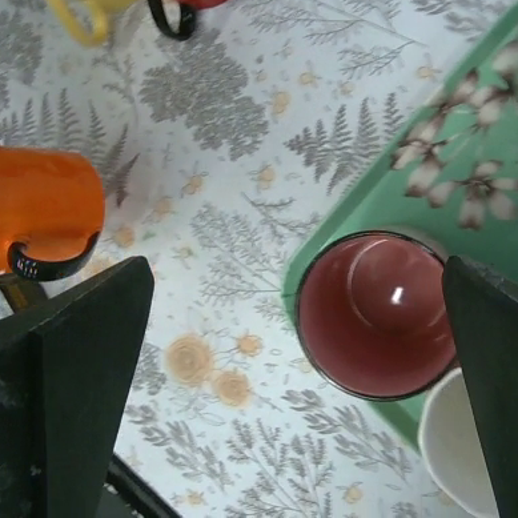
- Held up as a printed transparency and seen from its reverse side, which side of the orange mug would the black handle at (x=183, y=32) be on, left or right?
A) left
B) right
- A)
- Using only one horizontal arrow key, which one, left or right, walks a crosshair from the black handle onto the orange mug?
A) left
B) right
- A)
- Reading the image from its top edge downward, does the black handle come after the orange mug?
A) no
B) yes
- A)
